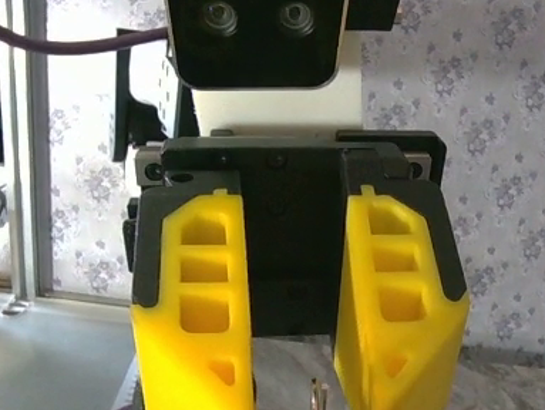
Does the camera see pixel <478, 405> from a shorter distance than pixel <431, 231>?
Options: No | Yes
No
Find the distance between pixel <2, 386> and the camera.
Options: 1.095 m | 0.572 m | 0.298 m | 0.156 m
0.572 m
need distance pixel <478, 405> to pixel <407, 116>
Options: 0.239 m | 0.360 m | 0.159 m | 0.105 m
0.360 m
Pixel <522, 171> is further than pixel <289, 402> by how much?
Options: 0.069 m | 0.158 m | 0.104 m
0.104 m
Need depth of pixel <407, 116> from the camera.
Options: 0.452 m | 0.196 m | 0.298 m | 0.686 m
0.686 m
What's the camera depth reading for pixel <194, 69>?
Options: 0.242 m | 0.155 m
0.155 m
